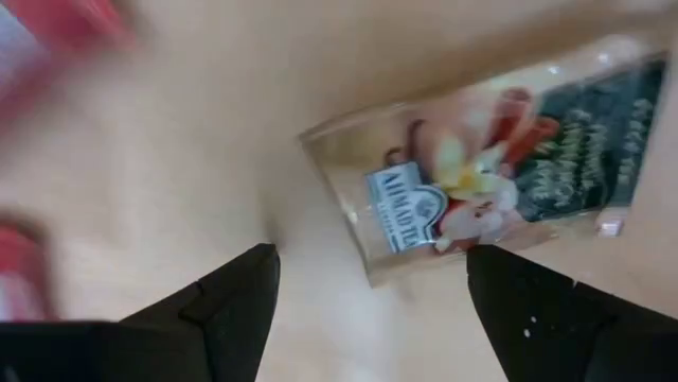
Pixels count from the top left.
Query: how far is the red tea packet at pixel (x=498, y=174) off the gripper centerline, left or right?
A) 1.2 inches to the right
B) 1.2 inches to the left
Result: A)
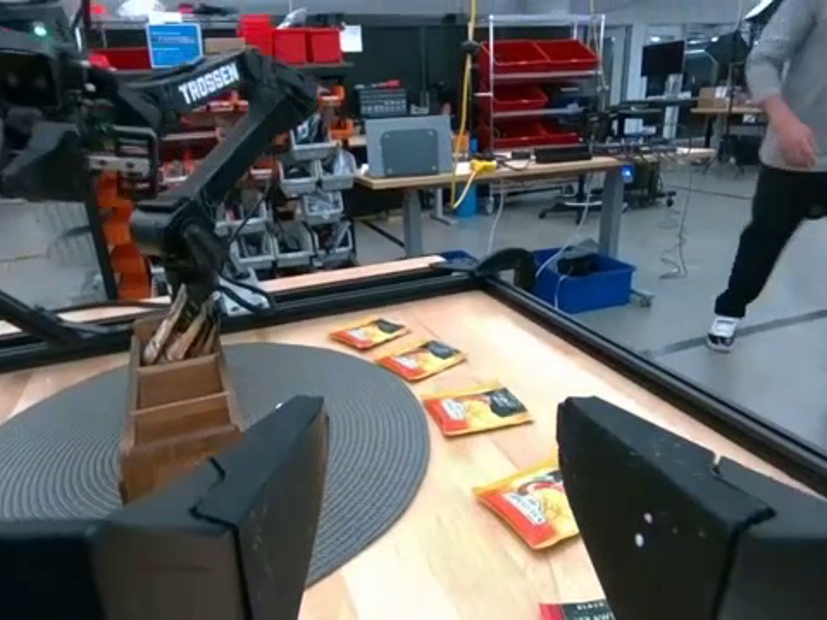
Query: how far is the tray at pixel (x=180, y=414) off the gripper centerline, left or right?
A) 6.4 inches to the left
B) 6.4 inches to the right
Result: A)
